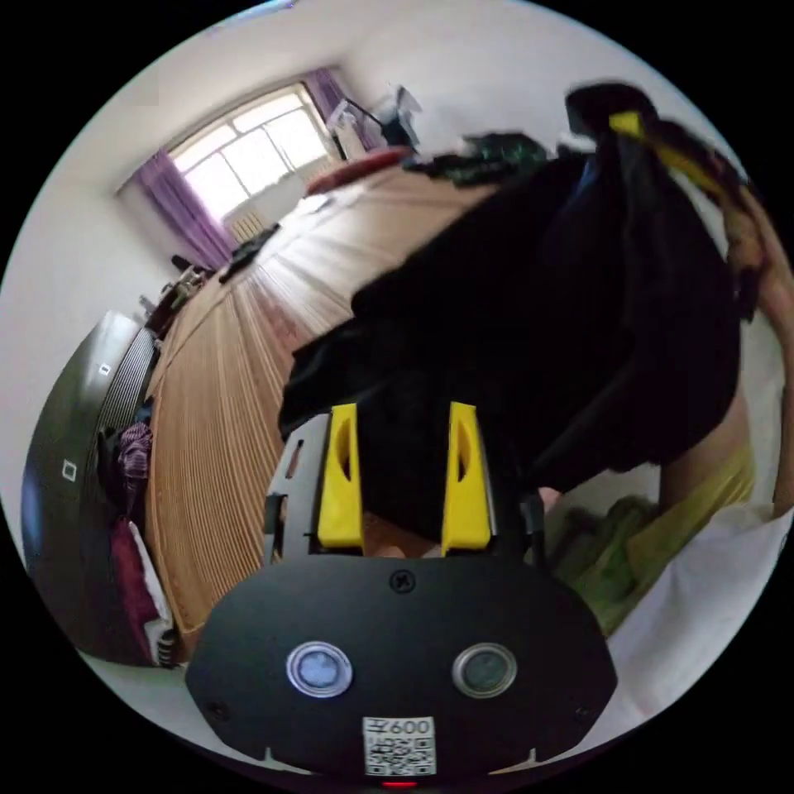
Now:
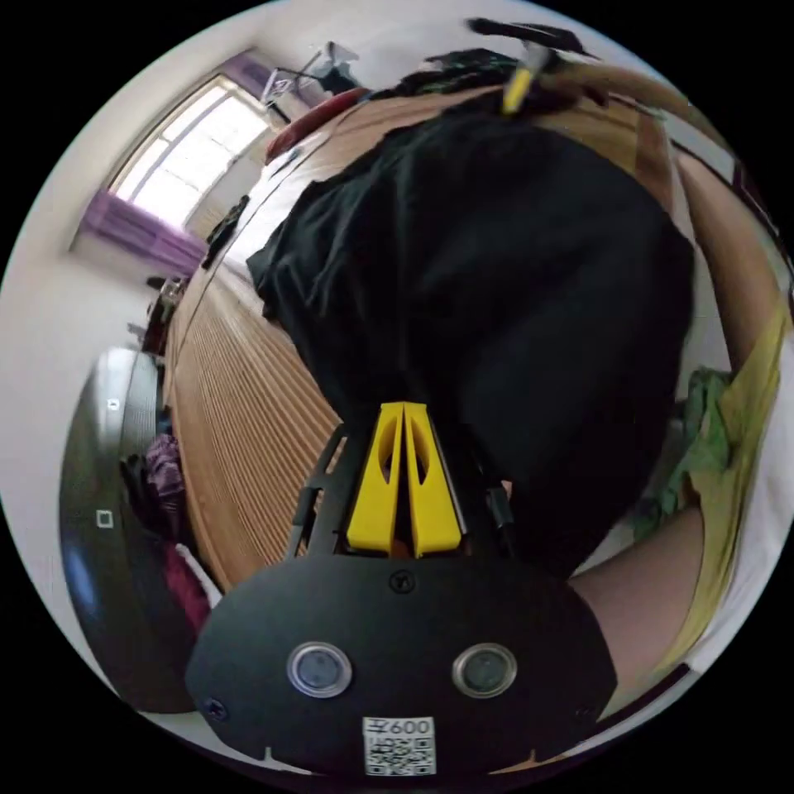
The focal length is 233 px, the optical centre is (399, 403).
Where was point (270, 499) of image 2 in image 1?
[212, 516]
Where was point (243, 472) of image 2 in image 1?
[199, 489]
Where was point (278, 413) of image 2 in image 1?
[233, 458]
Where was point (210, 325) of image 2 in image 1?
[206, 349]
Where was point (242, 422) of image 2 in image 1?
[208, 451]
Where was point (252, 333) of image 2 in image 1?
[233, 382]
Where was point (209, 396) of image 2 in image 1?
[189, 414]
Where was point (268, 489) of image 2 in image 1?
[213, 509]
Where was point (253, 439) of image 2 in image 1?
[212, 468]
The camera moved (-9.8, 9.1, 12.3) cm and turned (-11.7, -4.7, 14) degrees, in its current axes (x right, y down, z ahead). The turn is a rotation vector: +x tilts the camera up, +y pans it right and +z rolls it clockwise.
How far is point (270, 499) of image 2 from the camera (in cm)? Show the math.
Match in image 1: (212, 516)
Lens distortion: too large to triangulate
Estimated depth ≈ 33.2 cm
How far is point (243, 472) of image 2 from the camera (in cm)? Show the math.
Match in image 1: (199, 489)
Lens distortion: too large to triangulate
Estimated depth ≈ 37.8 cm
